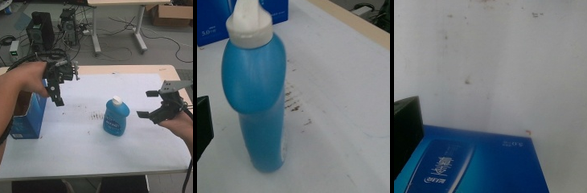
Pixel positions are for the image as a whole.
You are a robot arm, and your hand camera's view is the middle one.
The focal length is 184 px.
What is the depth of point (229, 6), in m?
0.398
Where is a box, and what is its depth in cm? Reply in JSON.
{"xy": [210, 11], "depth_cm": 38.7}
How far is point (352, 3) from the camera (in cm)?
206.2
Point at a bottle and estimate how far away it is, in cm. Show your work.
Location: (256, 95)
Endpoints: (221, 81), (284, 81)
Size in pixels = 284 − 221 = 63 px
Physical size ≈ 4.6 cm
Distance = focal length × physical size ÷ size in pixels = 184 × 4.6 ÷ 63 = 13.4 cm
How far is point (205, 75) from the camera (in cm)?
36.3
